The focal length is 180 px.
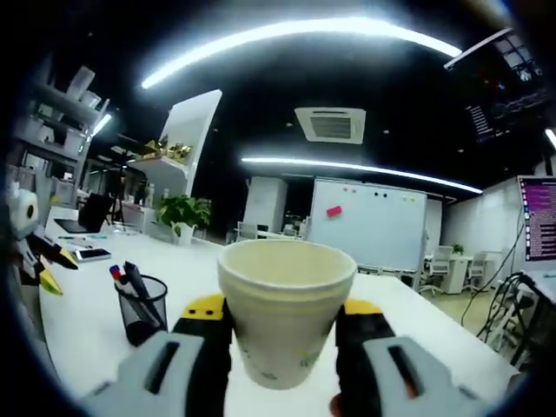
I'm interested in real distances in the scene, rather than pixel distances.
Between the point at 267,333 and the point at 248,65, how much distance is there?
244.8cm

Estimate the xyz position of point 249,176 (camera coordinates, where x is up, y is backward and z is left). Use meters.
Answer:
(1.128, -6.389, 1.287)

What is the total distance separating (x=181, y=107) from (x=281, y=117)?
1.666 meters

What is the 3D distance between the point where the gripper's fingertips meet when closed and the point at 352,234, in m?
1.204

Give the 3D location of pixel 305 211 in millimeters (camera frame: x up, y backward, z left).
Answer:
(-104, -6181, -656)

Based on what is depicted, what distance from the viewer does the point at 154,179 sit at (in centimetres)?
138.2

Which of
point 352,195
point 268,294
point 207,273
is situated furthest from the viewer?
point 352,195

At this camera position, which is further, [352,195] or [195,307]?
[352,195]

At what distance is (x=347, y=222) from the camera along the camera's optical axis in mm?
1257

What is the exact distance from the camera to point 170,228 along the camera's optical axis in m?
1.012

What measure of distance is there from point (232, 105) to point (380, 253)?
9.367ft

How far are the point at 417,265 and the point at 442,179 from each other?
3.695m

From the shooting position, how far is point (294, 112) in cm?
255.8

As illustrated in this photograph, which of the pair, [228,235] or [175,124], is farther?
[228,235]

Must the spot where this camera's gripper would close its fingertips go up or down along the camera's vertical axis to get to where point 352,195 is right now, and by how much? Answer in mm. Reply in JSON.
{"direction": "up", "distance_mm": 147}

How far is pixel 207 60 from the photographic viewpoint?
5.112ft

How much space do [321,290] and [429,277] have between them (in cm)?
429.9

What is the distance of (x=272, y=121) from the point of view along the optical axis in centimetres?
288.0

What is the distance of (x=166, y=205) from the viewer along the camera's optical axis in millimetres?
949

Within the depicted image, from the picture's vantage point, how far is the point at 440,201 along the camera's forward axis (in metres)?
4.340

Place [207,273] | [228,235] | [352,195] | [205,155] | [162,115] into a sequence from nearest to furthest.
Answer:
[207,273] < [352,195] < [162,115] < [205,155] < [228,235]

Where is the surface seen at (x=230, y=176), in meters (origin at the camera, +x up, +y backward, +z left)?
(0.988, -5.491, 1.723)

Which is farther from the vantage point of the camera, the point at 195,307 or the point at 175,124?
the point at 175,124

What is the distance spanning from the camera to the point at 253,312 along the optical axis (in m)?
0.064

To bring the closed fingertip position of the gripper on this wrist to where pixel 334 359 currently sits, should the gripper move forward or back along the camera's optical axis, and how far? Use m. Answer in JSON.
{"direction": "forward", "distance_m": 0.102}

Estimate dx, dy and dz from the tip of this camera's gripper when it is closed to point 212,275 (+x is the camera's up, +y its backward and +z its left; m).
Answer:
(-0.185, -0.459, 0.274)

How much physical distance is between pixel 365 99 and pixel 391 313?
2429 mm
